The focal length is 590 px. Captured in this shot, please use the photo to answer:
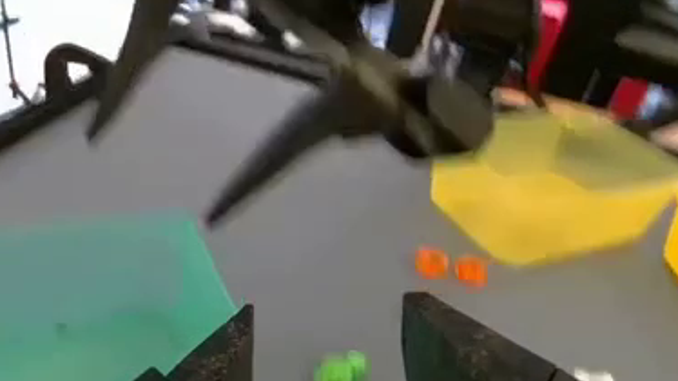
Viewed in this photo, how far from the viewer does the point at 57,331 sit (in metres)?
0.324

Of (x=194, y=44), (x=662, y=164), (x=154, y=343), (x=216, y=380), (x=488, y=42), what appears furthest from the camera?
(x=194, y=44)

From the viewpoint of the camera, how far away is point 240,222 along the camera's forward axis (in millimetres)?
450

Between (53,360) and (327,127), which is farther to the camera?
(53,360)

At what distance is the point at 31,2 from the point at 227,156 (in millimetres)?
3159

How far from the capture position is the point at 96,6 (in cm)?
318.5

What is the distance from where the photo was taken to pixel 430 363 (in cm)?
9.2

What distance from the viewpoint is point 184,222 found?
1.099 ft

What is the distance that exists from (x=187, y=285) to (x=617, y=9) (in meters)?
0.828

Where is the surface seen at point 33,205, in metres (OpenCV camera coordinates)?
(-0.229, 0.011, 0.415)

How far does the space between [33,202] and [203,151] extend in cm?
16.0

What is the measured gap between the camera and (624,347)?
0.421 meters

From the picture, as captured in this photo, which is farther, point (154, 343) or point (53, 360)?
point (154, 343)

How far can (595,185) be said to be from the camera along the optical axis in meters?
0.592

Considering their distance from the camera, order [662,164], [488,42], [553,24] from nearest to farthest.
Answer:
[662,164], [488,42], [553,24]

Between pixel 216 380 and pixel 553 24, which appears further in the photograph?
pixel 553 24

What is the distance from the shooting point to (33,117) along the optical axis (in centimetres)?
49.8

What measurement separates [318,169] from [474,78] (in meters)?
0.232

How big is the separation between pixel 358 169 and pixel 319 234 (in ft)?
0.379

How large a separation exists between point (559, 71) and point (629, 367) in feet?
2.247

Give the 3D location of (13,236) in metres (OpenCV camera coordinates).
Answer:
(-0.175, 0.024, 0.294)

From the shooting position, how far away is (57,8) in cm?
305.6

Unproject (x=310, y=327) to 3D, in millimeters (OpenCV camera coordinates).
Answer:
(-19, 88, 373)
